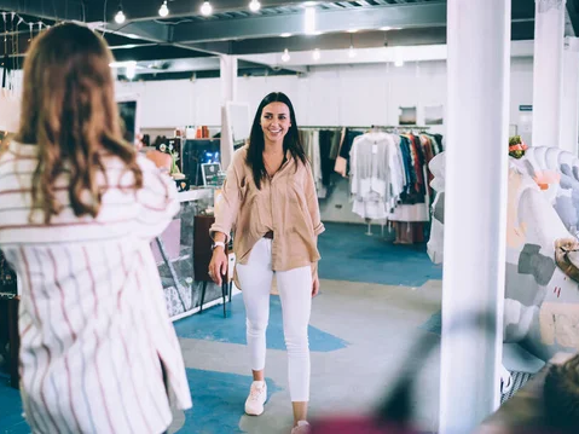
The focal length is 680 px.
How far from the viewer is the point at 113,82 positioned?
1.44m

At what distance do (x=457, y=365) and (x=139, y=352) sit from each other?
162 centimetres

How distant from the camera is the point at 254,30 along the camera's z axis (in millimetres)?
8061

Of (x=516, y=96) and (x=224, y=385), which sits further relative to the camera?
(x=516, y=96)

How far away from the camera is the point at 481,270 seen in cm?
265

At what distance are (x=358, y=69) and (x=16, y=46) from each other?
583 cm

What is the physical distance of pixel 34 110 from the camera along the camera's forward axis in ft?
4.56

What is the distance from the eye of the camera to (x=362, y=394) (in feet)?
12.4

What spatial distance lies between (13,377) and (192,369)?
3.39ft

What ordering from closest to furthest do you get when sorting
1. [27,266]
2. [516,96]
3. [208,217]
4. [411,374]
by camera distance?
1. [27,266]
2. [411,374]
3. [208,217]
4. [516,96]

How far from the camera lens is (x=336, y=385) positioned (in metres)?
3.93

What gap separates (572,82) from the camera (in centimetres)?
856

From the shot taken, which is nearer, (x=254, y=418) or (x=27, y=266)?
(x=27, y=266)

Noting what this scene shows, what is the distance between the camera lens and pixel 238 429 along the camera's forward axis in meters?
3.30

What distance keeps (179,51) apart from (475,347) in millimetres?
8536

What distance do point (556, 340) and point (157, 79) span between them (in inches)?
472

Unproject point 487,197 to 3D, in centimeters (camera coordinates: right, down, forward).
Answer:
(75, -7, 262)

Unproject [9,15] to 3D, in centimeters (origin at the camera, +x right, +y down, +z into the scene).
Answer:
(-287, -207, 693)

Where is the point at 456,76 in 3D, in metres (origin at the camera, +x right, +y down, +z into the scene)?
(0.63, -0.53, 2.60)

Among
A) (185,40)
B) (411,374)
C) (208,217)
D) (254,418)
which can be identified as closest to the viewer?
(254,418)

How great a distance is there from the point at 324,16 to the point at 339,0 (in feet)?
3.41

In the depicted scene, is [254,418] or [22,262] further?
[254,418]

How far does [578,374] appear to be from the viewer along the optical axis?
210 cm
